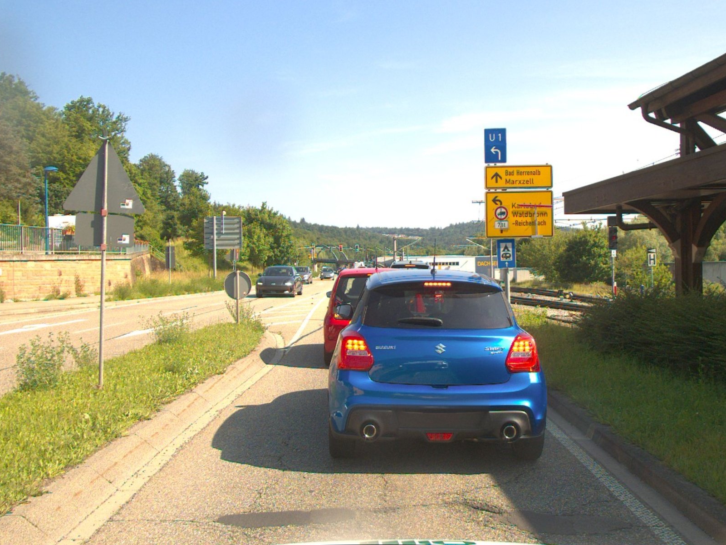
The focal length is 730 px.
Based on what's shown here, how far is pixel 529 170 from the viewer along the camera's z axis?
63.5 feet

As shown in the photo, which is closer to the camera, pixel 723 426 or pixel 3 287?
pixel 723 426

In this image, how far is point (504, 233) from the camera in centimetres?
1941

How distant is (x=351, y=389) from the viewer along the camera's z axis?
550 cm

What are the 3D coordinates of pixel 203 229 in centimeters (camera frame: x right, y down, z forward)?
(-1420, -367, 6569)

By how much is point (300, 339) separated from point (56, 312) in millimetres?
11352

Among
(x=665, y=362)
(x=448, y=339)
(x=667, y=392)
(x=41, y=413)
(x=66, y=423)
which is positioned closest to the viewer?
(x=448, y=339)

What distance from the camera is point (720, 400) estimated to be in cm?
733

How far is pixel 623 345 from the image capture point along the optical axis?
11.2 meters

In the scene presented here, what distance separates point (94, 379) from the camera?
8329 millimetres

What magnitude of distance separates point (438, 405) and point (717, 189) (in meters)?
7.52

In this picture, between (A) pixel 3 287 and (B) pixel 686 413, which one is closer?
(B) pixel 686 413

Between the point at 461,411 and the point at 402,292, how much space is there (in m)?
0.98

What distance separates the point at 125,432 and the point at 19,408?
53.7 inches

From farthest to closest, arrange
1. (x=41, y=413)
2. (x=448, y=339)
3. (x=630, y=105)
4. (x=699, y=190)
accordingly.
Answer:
(x=630, y=105), (x=699, y=190), (x=41, y=413), (x=448, y=339)

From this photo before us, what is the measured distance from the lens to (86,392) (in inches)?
299

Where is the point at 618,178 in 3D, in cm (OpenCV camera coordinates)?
(427, -149, 1213)

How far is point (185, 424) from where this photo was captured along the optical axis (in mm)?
6968

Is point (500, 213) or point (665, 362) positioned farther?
point (500, 213)

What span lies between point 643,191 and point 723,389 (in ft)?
13.9

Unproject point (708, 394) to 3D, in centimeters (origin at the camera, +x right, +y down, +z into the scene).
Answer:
(374, 126, 785)

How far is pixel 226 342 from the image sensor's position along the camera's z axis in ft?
40.3

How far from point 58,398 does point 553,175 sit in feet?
49.6
